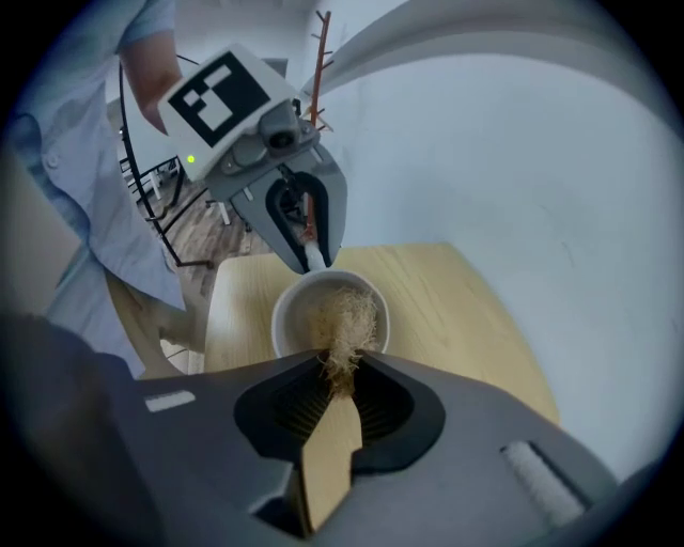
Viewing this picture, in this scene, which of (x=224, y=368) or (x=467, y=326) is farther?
(x=467, y=326)

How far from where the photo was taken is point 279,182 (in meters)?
0.12

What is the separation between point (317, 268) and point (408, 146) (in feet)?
2.15

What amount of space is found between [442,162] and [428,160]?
0.218 ft

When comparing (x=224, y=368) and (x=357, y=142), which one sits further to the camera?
(x=357, y=142)

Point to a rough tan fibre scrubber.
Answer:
(340, 319)

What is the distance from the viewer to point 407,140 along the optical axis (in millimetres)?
500

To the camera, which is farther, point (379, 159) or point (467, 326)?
point (379, 159)

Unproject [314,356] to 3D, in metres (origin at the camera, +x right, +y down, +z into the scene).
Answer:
(-0.018, 0.052, 0.092)

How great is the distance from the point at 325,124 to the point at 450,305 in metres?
1.19

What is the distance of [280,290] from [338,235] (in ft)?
0.50

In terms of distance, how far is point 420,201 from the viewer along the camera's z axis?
0.54 meters

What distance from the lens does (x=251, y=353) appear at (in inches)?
7.15

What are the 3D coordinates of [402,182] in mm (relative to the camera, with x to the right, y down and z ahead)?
(241, -369, 595)

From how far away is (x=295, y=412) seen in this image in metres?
0.06

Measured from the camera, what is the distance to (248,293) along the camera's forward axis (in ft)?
0.78

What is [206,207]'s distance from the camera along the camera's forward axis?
1744 mm

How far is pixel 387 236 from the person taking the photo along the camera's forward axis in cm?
77.5
